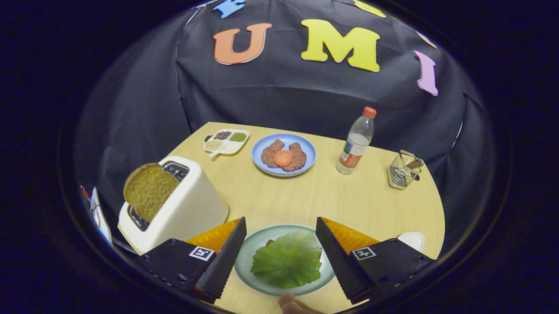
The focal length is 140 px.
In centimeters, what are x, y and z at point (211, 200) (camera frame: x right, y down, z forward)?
(-13.6, 8.8, 23.1)

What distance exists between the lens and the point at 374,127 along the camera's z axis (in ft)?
1.99

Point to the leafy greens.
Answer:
(288, 260)

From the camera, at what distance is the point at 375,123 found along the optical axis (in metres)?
0.59

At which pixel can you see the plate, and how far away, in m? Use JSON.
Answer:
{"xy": [253, 248], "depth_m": 0.226}

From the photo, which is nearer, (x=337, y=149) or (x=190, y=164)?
(x=190, y=164)

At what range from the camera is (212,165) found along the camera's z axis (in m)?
0.44

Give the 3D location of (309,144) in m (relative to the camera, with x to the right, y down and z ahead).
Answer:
(0.093, -0.065, 0.495)

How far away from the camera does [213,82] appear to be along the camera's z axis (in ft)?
1.93

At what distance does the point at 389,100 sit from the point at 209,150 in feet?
2.79

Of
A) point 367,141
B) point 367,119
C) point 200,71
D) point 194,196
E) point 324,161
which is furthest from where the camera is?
point 200,71

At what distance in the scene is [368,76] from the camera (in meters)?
0.44

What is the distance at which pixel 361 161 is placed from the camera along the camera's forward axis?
478mm

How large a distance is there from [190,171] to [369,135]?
40.3 cm

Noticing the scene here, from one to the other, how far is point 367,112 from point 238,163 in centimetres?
42.4

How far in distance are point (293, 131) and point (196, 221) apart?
0.67 metres

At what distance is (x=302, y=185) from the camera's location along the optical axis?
0.39 metres

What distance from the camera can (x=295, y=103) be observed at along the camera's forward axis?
0.64m

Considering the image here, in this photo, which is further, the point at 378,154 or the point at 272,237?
the point at 378,154
